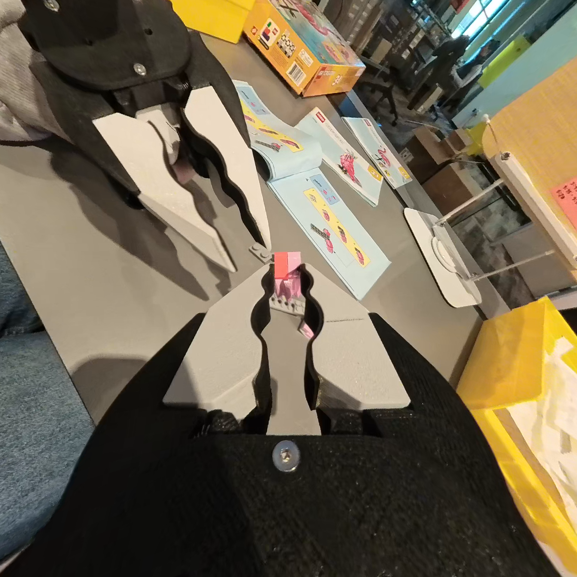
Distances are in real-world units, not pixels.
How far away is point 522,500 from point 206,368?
422 mm

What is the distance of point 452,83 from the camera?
13.182 feet

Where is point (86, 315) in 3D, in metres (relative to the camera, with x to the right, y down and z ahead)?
(-0.139, 0.019, 0.166)

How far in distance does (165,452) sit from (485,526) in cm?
6.0

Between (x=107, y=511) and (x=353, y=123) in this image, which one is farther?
(x=353, y=123)

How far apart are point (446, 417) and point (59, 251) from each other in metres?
0.240

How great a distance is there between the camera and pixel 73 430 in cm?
23.7

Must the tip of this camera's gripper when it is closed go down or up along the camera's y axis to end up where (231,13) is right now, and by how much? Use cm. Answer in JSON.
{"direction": "up", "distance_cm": 41.7}

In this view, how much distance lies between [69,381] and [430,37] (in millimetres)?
5484

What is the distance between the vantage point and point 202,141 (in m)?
0.143

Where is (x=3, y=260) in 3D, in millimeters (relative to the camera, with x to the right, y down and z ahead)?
(-324, -32, 275)

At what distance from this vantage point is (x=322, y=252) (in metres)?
0.321

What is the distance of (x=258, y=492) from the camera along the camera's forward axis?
0.045m

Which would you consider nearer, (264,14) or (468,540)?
(468,540)

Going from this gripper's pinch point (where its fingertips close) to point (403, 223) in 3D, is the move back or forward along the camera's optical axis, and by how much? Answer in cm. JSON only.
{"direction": "forward", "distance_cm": 33.0}

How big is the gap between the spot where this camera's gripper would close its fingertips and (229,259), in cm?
3.6

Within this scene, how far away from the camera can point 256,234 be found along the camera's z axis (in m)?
0.155

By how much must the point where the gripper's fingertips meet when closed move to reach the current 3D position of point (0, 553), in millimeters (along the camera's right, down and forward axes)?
(-243, 238, 51)

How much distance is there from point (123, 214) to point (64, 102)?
3.89 inches

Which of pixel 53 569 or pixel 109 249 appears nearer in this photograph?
pixel 53 569

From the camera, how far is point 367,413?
6.2cm

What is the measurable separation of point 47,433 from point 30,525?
0.080m

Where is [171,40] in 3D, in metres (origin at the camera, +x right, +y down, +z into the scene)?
(-0.065, -0.137, 0.134)

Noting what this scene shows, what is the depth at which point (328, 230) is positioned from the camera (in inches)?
13.61

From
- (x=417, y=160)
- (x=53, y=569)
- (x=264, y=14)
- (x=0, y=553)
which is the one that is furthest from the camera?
(x=417, y=160)

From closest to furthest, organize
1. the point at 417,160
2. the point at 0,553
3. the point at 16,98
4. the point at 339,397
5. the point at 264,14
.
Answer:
the point at 339,397 < the point at 16,98 < the point at 0,553 < the point at 264,14 < the point at 417,160

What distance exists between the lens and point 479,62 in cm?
411.2
